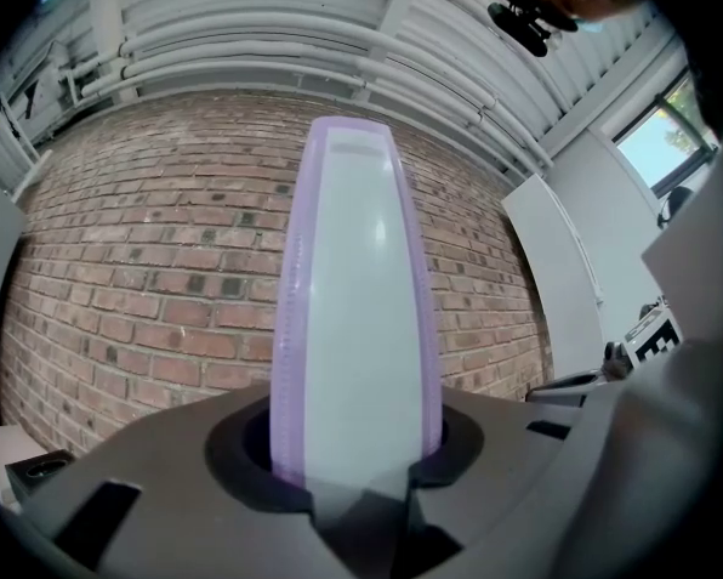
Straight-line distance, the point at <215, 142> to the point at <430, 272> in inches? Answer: Approx. 33.5 inches.
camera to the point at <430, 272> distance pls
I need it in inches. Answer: Approx. 20.8 inches.
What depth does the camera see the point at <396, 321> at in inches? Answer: Approx. 2.9 inches.
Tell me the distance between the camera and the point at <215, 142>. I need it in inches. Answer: Approx. 16.3 inches.
